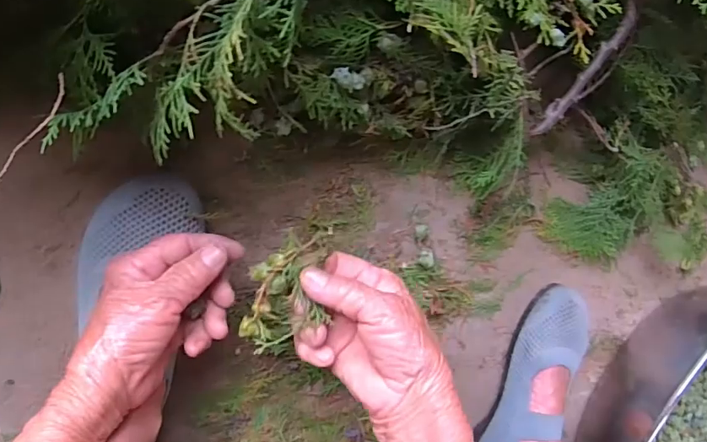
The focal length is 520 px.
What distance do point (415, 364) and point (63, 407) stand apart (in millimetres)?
204

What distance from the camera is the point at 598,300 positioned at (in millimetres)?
520

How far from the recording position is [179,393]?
1.384 feet

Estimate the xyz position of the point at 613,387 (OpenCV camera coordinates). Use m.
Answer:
(0.309, 0.168, 0.525)

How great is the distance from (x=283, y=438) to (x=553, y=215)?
1.083 ft

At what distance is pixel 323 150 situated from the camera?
40.3 centimetres

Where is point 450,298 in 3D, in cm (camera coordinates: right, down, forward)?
(9.0, 6.7, 46.5)

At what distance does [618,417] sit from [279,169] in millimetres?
439

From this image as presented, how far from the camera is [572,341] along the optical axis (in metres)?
0.48

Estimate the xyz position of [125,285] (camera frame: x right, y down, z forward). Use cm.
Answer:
(-13.3, 3.6, 28.2)

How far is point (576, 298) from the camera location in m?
0.47

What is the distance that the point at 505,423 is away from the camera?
47.7 cm

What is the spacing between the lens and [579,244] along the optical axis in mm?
492

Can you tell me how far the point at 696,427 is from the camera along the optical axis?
602 mm

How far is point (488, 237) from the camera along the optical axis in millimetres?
463
